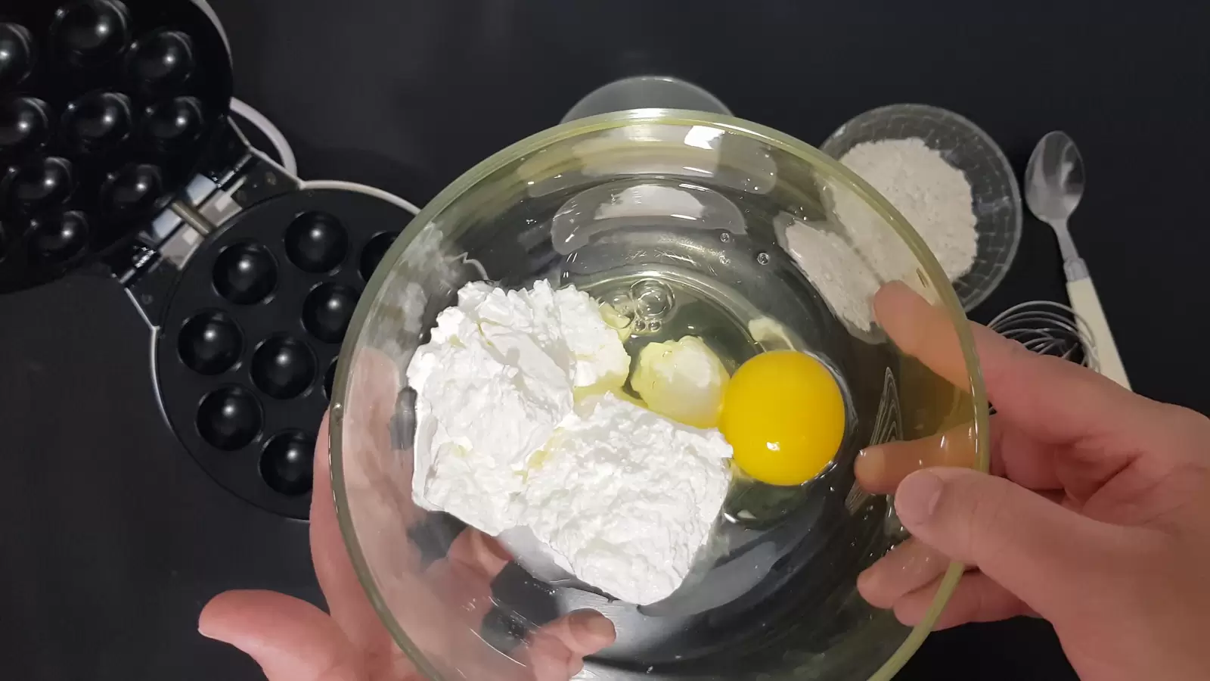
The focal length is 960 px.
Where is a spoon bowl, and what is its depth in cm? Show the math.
Location: (1054, 177)
Opposite edges: (1048, 222), (1059, 131)
Apparent size = sqrt((1059 - 1048)**2 + (222 - 131)**2) = 92 px
True size ~ 5.7 cm
Distance = focal length * true size / apparent size = 960 * 5.7 / 92 = 59.5 cm
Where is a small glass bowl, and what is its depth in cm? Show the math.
Location: (971, 163)
Opposite edges: (891, 104), (1014, 255)
Apparent size = sqrt((1014 - 891)**2 + (255 - 104)**2) = 195 px
True size ~ 12.4 cm
Distance = focal length * true size / apparent size = 960 * 12.4 / 195 = 61.0 cm
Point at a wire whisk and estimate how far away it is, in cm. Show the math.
Location: (1048, 331)
Opposite edges: (1001, 312), (1095, 349)
Apparent size = sqrt((1095 - 1001)**2 + (349 - 312)**2) = 101 px
True size ~ 6.4 cm
Distance = focal length * true size / apparent size = 960 * 6.4 / 101 = 60.8 cm
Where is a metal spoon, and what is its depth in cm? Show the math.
Location: (1054, 211)
Opposite edges: (1042, 138), (1122, 386)
Apparent size = sqrt((1122 - 1042)**2 + (386 - 138)**2) = 261 px
True size ~ 16.1 cm
Distance = focal length * true size / apparent size = 960 * 16.1 / 261 = 59.2 cm
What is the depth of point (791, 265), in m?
0.530
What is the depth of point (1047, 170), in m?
0.599
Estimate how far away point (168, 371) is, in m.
0.562
